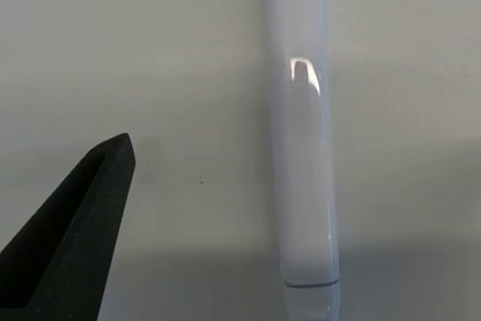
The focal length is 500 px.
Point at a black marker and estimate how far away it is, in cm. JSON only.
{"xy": [301, 159], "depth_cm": 14.4}
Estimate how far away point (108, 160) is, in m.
0.107
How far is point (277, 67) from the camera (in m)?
0.141
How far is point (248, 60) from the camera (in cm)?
14.5
